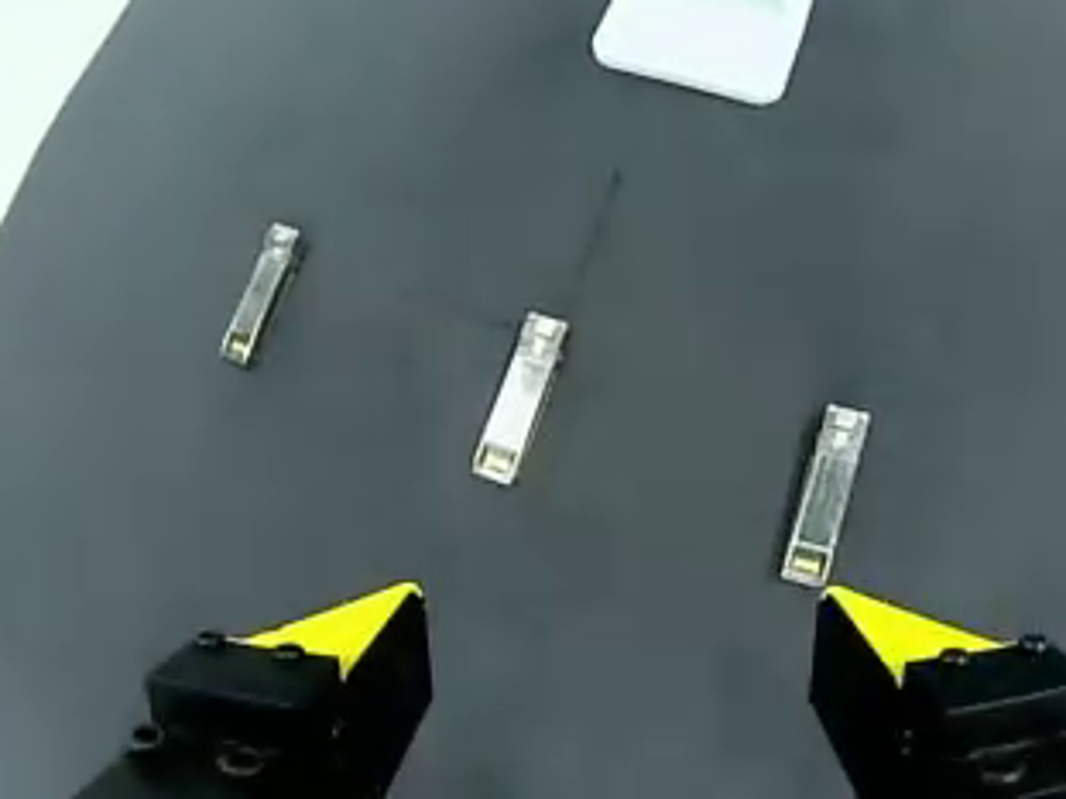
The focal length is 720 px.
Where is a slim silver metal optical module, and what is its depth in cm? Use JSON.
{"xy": [827, 481], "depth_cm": 22.3}
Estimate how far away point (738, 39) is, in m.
0.276
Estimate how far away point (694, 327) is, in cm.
24.6
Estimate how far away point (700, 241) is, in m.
0.256
